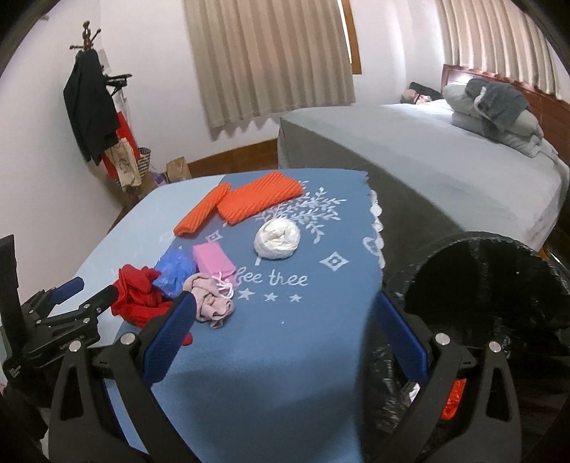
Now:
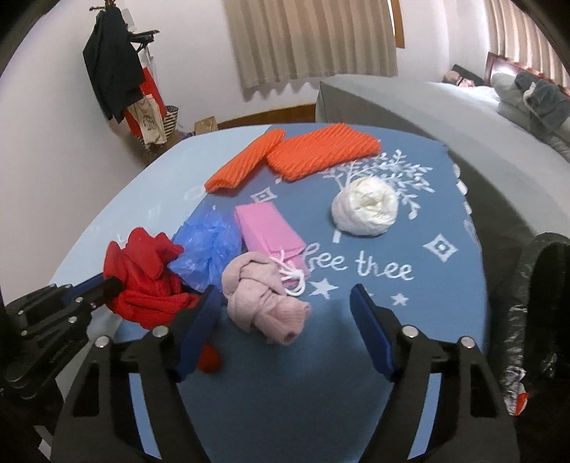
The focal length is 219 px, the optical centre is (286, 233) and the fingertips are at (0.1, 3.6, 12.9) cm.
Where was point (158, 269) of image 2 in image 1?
[148, 286]
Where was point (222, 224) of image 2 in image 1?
[183, 258]
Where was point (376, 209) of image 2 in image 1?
[280, 240]
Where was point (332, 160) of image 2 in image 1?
[263, 206]
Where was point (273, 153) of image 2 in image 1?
[221, 203]
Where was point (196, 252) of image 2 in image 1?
[168, 274]
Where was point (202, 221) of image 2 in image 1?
[171, 257]
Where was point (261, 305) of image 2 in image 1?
[204, 302]
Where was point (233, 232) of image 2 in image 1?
[190, 262]
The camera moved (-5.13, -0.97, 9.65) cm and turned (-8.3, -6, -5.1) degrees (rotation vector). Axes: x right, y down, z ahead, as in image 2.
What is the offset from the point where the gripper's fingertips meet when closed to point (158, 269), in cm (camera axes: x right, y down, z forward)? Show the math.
In image 1: (148, 286)
Lens distortion: too large to triangulate
Depth ~ 12.6 cm
Right of the camera ~ -8.5 cm
Down from the camera ~ 2.4 cm
Offset = (right, down, depth) - fingertips = (-8.5, 2.4, 12.6) - (0.1, 3.6, 12.9) = (-8.6, -1.2, -0.3) cm
Between the fingers? no
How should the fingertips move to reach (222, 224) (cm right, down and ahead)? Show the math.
In image 1: (183, 258)
Lens distortion: too large to triangulate
Depth ~ 16.3 cm
Right of the camera = (x - centre x) * depth / focal length = (222 - 286) * 16.3 / 219 = -4.8 cm
Down from the camera = (y - centre y) * depth / focal length = (224 - 233) * 16.3 / 219 = -0.7 cm
Offset = (right, down, depth) - fingertips = (-4.8, -0.7, 16.3) - (0.1, 3.6, 12.9) = (-4.9, -4.3, 3.4) cm
Between the fingers? no
